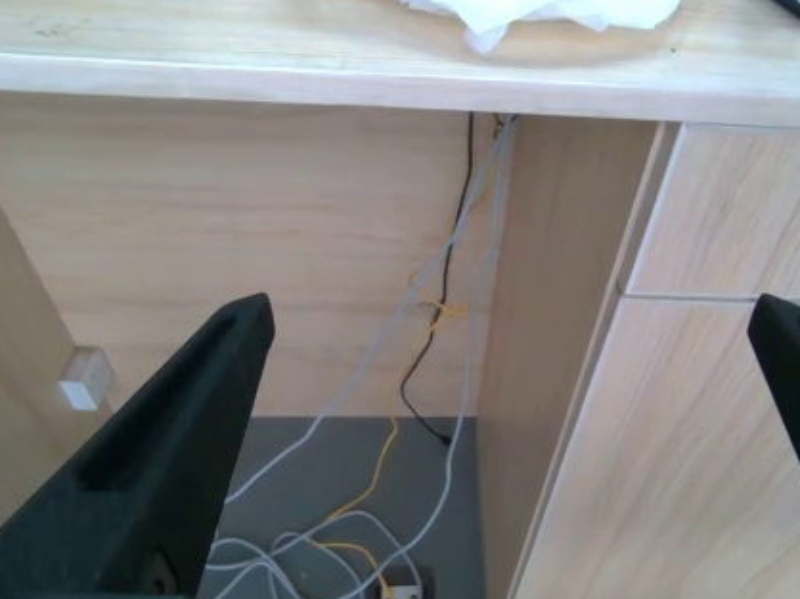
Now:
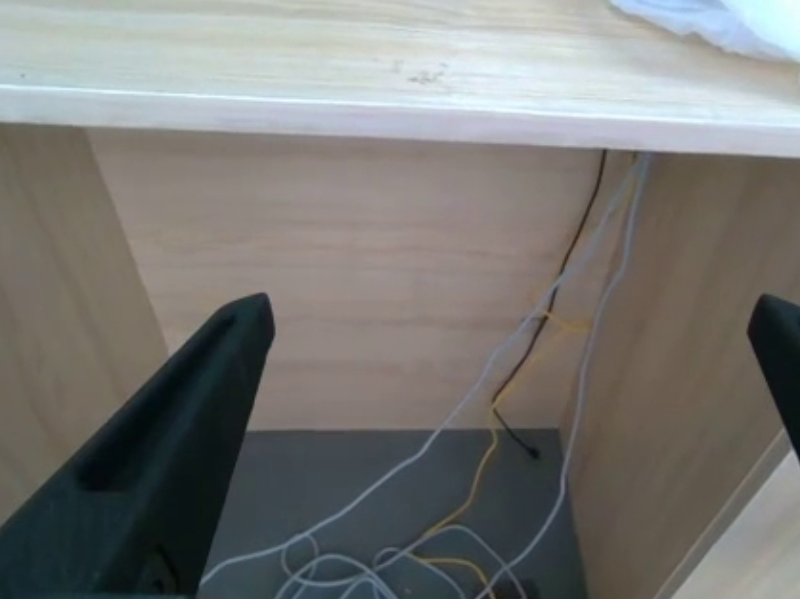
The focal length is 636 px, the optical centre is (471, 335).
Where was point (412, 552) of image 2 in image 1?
[311, 536]
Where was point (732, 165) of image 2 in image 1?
[551, 140]
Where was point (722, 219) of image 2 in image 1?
[547, 195]
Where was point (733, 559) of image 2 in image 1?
[568, 541]
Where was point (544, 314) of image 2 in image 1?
[438, 299]
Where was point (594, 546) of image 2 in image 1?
[487, 533]
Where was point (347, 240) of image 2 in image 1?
[227, 222]
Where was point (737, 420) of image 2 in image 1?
[551, 397]
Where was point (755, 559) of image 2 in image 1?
[590, 541]
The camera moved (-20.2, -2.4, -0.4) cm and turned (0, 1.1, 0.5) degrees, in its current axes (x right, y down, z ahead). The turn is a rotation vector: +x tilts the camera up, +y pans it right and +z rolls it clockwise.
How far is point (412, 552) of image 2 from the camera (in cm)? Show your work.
Match in image 1: (311, 536)
Lens distortion: small
Corrected for the turn = (311, 536) rotated by (0, -1.1, -0.5) degrees = (300, 538)
Parallax in x = 300 - 412 = -112 px
Pixels from centre = 300 - 471 = -171 px
Depth = (focal length * move right - pixels from centre * move ahead) / parallax = (636 * (-20.2) - (-171) * (-0.4)) / (-112) = (-12847.2 - 68.4) / (-112) = -12915.6 / (-112) = 115.3 cm
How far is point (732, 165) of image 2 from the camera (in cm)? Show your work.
Match in image 1: (551, 140)
Lens distortion: small
Corrected for the turn = (551, 140) rotated by (0, -1.1, -0.5) degrees = (537, 140)
Parallax in x = 537 - 732 = -195 px
Pixels from centre = 537 - 471 = 66 px
Depth = (focal length * move right - pixels from centre * move ahead) / parallax = (636 * (-20.2) - 66 * (-0.4)) / (-195) = (-12847.2 - (-26.4)) / (-195) = -12820.8 / (-195) = 65.7 cm
